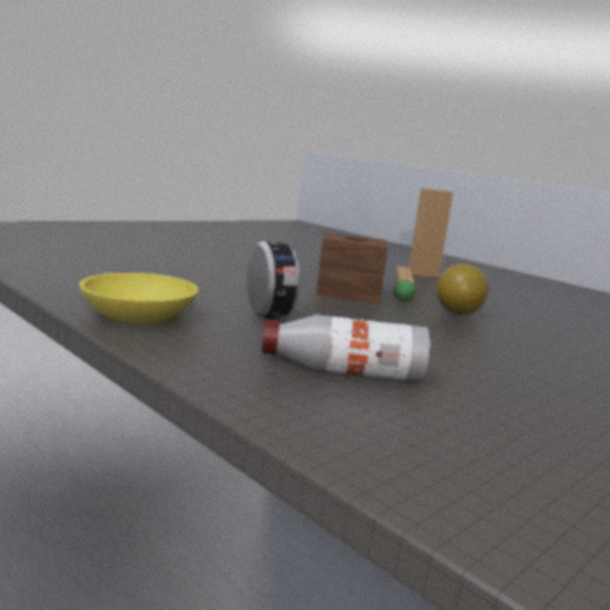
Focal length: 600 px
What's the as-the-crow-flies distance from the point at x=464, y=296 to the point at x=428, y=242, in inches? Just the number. 10.7
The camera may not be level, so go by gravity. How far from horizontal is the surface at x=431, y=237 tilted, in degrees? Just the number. 90
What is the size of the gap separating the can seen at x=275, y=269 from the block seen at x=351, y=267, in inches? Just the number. 3.8
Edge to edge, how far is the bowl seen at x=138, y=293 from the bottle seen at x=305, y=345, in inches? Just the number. 4.3
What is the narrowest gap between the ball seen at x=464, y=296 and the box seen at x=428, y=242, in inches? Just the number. 7.9
